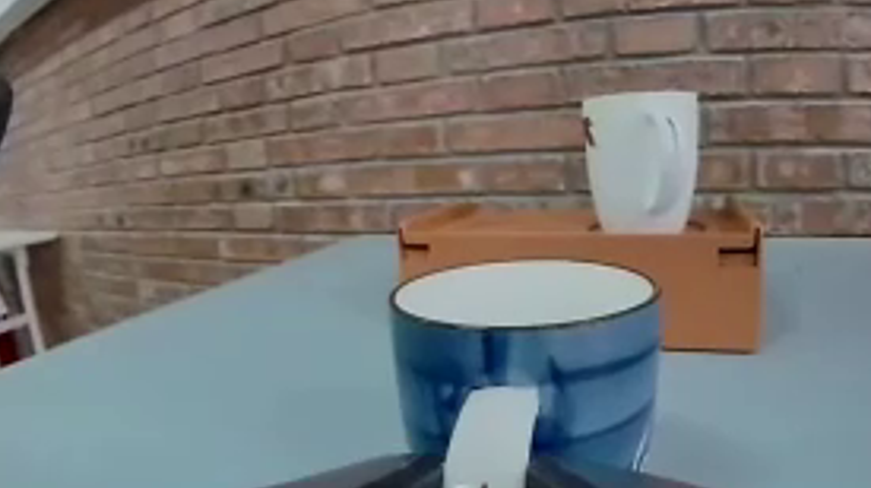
Looking through the camera, the orange box at (590,245) is about 284 mm away.
The real-world width of the white cup at (644,153) is close to 68 mm.
The segment joining the white cup at (644,153) and the orange box at (590,245) has a length of 64 mm.
